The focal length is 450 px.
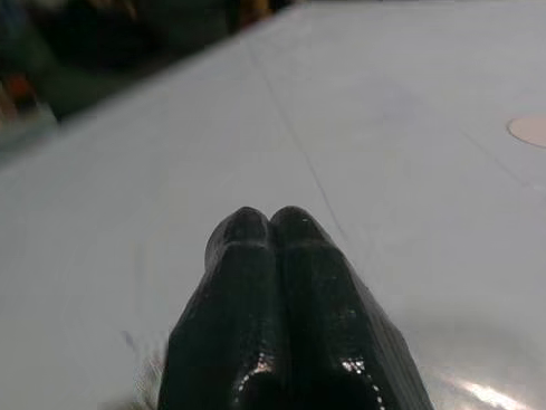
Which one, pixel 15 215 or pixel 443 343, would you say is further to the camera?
pixel 15 215

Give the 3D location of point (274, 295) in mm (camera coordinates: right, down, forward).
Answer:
(0, 13, 66)

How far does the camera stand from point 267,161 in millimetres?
315

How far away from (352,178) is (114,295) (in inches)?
6.19

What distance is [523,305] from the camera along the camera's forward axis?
0.638 feet

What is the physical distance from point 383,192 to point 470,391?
128mm

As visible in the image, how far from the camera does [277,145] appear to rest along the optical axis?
0.33m

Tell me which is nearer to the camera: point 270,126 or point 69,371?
point 69,371

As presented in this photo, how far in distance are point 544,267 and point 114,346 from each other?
194mm

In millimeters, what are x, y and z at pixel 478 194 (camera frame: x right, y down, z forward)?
(114, -6, 261)

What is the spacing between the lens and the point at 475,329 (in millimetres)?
186

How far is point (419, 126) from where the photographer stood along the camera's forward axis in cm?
33.4

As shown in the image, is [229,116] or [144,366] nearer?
[144,366]

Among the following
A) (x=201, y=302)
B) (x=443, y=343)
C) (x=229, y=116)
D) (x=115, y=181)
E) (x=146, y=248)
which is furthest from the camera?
(x=229, y=116)

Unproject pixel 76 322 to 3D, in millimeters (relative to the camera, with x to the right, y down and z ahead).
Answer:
(-93, 55, 207)

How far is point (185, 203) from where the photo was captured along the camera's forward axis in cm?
28.0

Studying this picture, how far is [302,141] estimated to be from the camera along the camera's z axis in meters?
0.34

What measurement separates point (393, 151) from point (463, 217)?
3.13 inches

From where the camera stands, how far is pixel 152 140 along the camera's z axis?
362 millimetres

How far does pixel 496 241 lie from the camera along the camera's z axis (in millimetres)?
228

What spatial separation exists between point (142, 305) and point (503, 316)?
0.515ft

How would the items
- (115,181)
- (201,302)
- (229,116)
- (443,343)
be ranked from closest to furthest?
(201,302)
(443,343)
(115,181)
(229,116)
